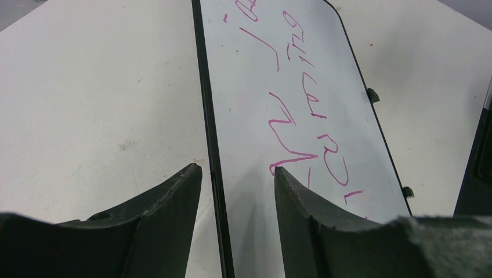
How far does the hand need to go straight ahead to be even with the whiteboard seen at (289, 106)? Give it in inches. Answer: about 3.5 in
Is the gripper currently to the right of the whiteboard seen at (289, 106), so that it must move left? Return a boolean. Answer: false
